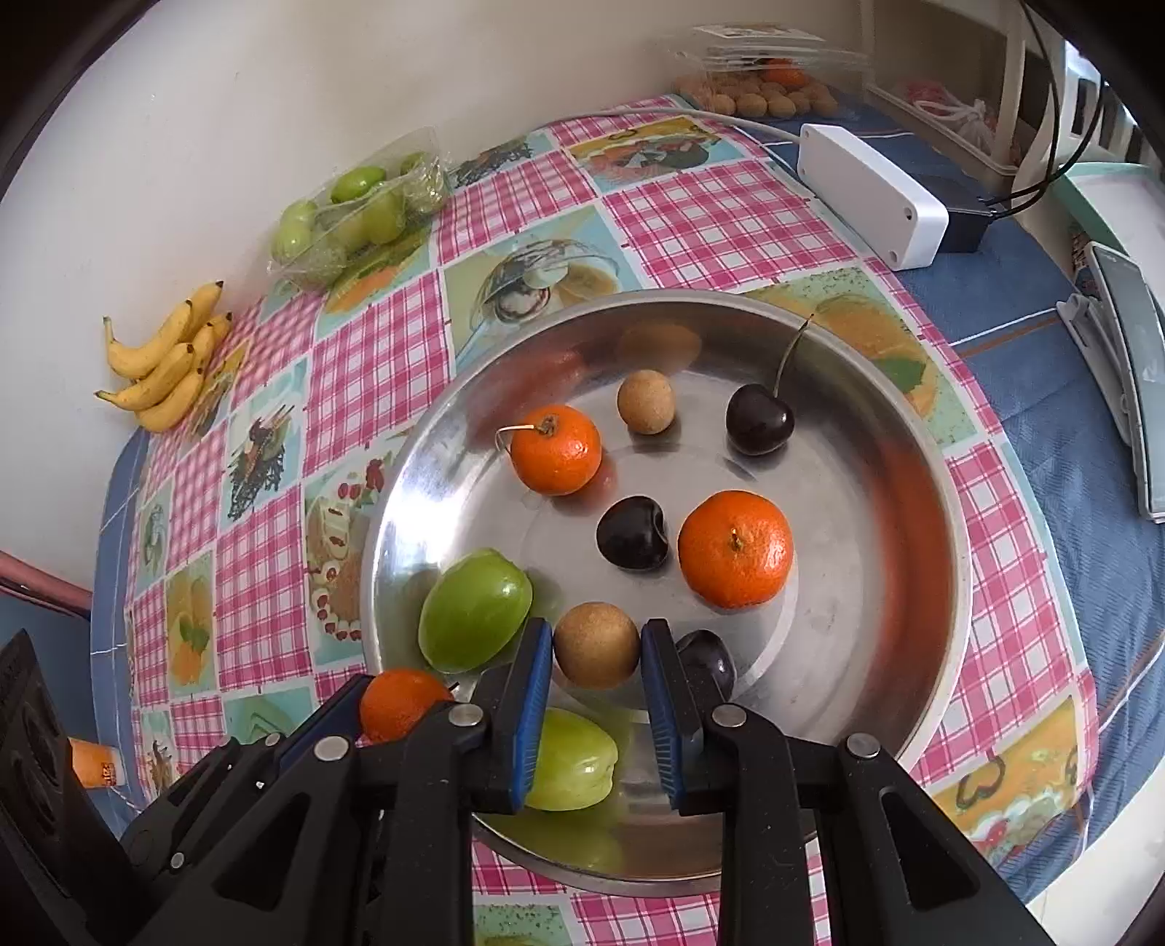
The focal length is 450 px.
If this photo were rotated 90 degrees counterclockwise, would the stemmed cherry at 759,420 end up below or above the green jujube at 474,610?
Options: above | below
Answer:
above
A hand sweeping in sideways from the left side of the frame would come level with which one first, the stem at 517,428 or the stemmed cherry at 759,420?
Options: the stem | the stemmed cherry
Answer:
the stem
